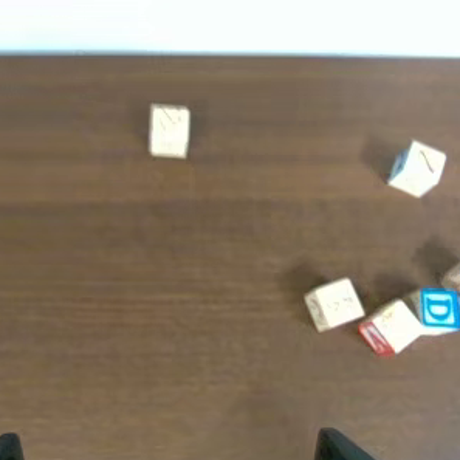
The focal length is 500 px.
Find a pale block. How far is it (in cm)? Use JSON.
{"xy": [169, 116], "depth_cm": 41.4}
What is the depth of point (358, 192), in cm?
44.1
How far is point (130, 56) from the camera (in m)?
0.467
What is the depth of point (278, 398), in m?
0.391
